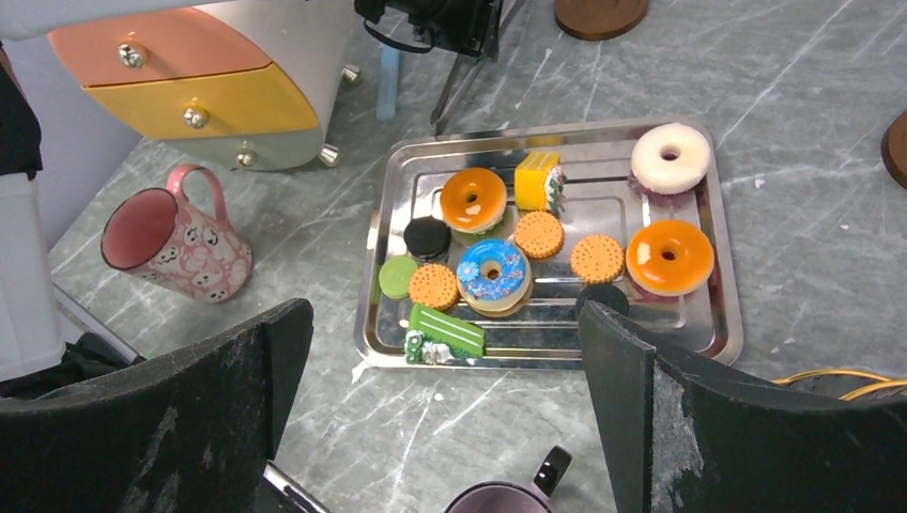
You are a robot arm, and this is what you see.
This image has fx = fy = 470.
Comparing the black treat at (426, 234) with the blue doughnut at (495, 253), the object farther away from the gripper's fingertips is the black treat.
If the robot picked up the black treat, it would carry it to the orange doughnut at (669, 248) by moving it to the right in the frame.
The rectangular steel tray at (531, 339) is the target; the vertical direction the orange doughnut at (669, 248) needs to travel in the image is down.
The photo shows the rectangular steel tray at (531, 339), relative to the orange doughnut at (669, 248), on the left.
